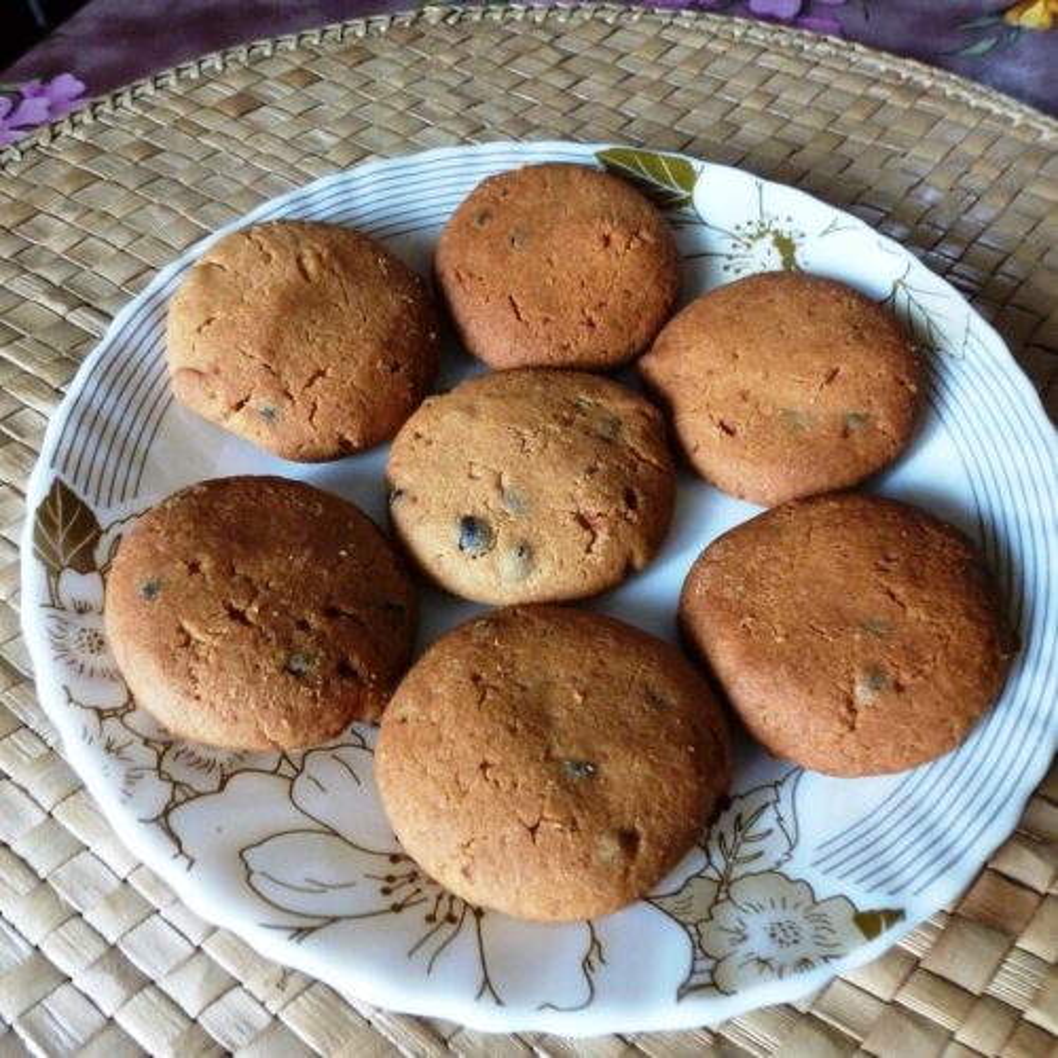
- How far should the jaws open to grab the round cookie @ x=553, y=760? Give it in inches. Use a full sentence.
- The span of the round cookie @ x=553, y=760 from edge to edge is 2.8 inches.
